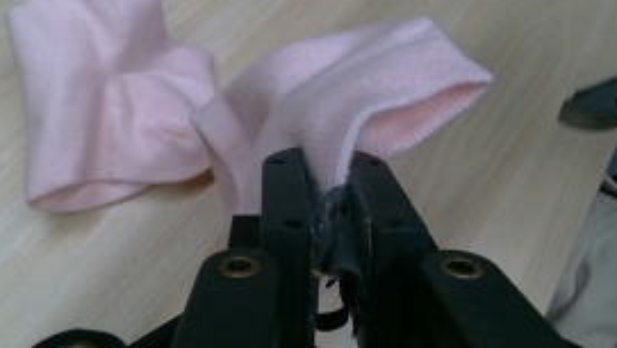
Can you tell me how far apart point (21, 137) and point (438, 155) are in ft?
0.63

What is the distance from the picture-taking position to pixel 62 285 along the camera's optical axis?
18.3cm

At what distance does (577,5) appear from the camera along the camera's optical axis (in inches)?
12.65

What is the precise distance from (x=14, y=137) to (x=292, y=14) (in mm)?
150

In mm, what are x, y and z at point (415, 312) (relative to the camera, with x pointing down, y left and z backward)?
(20, -16, -74)

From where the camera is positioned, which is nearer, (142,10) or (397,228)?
(397,228)

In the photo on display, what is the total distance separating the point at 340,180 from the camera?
0.305ft

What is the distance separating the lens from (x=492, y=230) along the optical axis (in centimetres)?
23.7

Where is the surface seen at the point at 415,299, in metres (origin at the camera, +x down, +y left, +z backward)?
(0.018, -0.015, -0.073)

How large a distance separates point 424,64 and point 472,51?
0.20 metres

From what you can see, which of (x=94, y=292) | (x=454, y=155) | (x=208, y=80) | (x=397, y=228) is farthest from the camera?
(x=454, y=155)

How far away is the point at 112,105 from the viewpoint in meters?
0.20

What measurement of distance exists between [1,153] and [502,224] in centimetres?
22.6

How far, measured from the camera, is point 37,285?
181 mm

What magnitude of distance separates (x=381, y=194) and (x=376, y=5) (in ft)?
0.72

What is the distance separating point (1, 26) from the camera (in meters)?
0.22

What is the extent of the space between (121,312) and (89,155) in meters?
0.06

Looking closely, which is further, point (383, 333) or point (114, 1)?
point (114, 1)

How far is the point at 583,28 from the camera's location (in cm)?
31.3

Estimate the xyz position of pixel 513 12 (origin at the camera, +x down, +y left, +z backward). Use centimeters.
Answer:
(-9.8, -12.4, -30.5)

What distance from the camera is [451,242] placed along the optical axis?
23.0cm

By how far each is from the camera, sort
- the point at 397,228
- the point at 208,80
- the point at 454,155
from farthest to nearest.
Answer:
the point at 454,155 > the point at 208,80 > the point at 397,228

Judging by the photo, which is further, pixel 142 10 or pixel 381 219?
pixel 142 10
